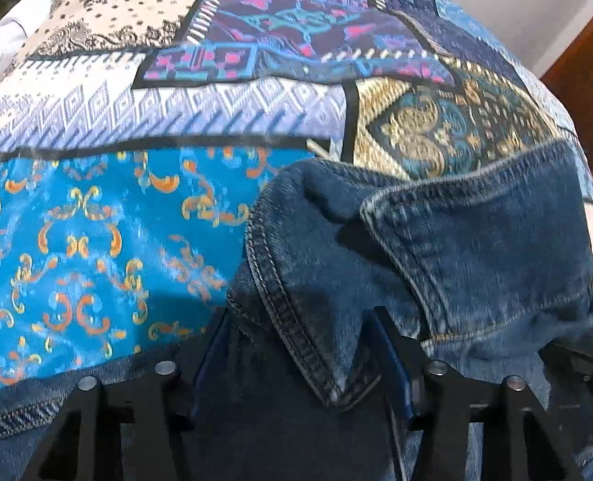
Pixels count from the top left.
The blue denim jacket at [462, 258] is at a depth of 106 millimeters.
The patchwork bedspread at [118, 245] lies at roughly 116 millimeters from the camera.
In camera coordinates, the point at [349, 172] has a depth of 113 millimeters.
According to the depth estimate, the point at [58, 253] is 107 millimeters from the camera.
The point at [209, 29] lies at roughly 175 millimeters from the camera.
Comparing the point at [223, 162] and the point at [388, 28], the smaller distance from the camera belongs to the point at [223, 162].
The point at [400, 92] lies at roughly 138 millimeters from the camera.
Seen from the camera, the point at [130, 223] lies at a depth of 120 millimeters.
